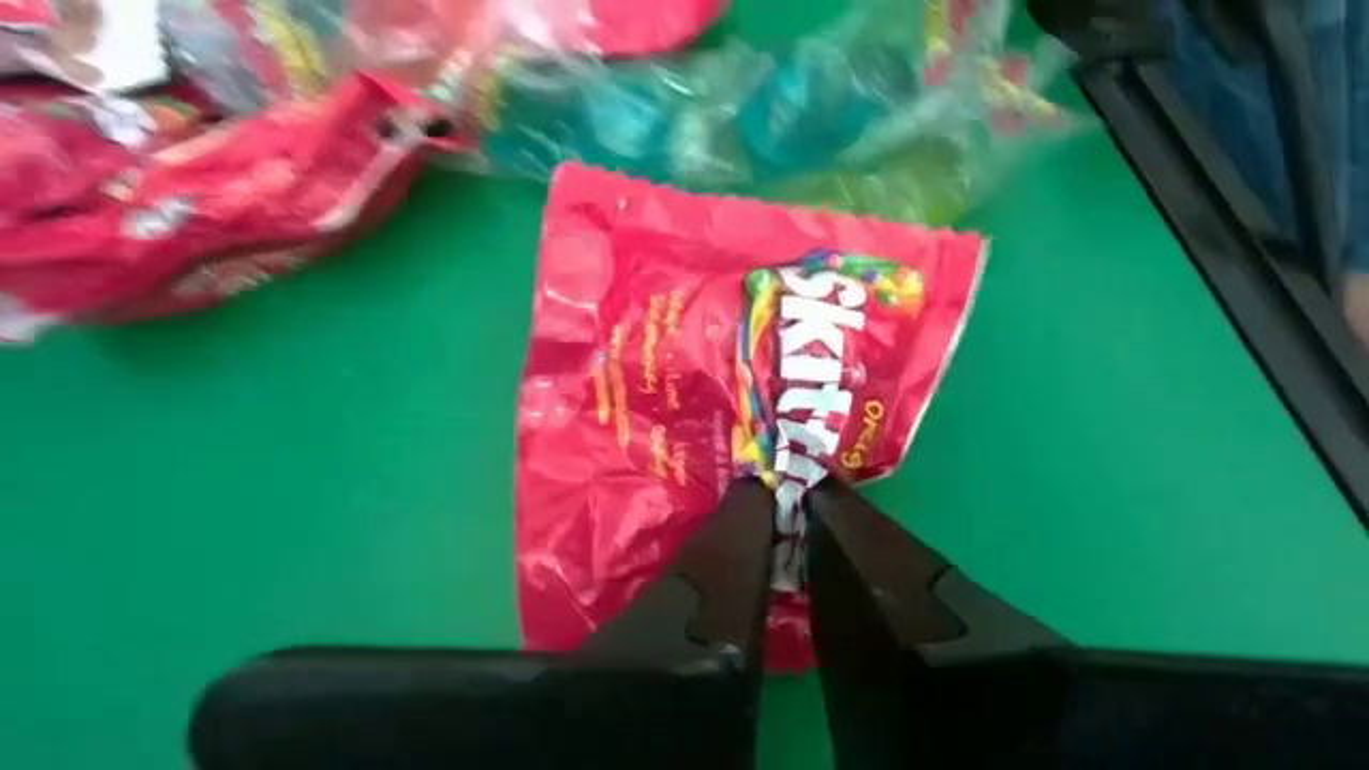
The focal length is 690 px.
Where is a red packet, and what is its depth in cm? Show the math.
Position in the image: (749, 321)
Endpoints: (521, 400), (894, 466)
Size in the image = sqrt((894 - 521)**2 + (466 - 400)**2) = 379 px
True size ~ 5.8 cm
Depth = focal length * true size / size in the image = 690 * 5.8 / 379 = 10.6 cm
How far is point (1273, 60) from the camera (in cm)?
12.5
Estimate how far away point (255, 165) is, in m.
0.120
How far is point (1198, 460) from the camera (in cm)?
11.9
